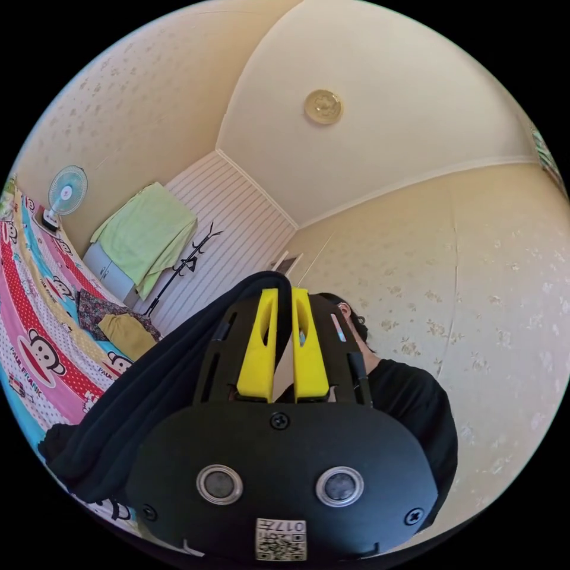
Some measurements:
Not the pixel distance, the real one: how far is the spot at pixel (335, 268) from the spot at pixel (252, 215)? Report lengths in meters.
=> 1.87 m
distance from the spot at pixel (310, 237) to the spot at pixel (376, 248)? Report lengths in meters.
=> 1.34 m
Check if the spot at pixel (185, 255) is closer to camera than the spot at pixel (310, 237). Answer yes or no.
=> yes
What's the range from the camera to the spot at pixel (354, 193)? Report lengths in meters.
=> 2.01 m
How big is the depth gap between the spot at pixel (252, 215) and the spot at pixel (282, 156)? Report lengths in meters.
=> 0.66 m
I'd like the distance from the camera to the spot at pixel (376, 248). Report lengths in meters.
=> 1.32 m
